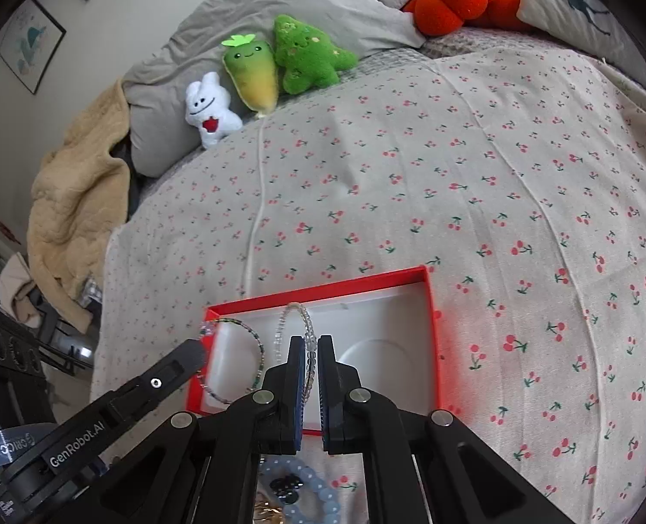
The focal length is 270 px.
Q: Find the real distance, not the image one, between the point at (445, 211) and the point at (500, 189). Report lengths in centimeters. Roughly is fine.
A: 6 cm.
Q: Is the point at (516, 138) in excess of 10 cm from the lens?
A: Yes.
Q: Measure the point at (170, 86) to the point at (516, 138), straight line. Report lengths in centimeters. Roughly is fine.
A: 81 cm.
